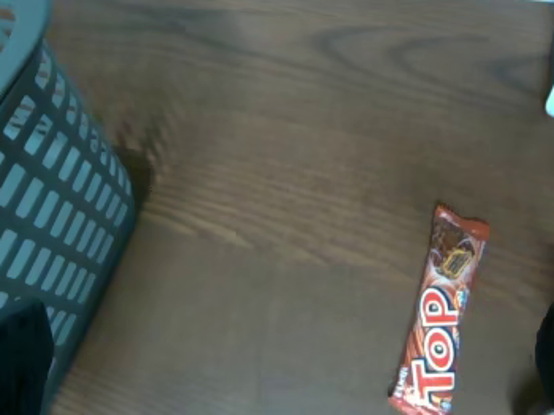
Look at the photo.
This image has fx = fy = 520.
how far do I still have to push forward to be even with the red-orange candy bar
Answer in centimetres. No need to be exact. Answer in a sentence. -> The approach-axis offset between the TCP and the red-orange candy bar is 22 cm.
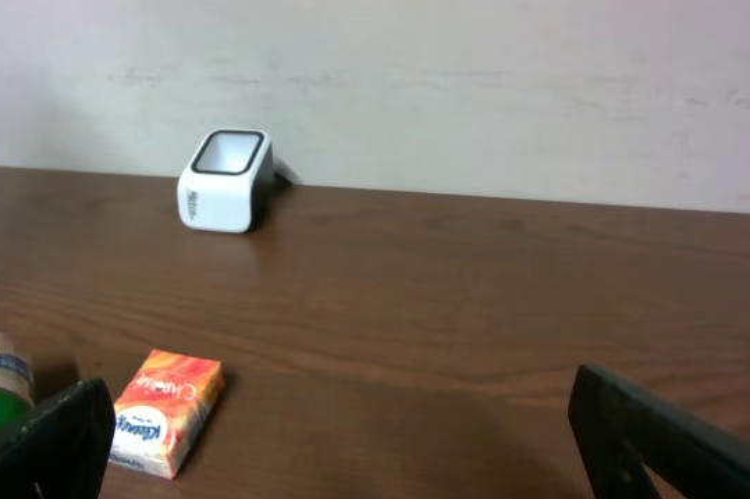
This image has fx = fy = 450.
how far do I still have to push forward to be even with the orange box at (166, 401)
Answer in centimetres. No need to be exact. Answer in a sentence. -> The approach-axis offset between the TCP and the orange box is 14 cm.
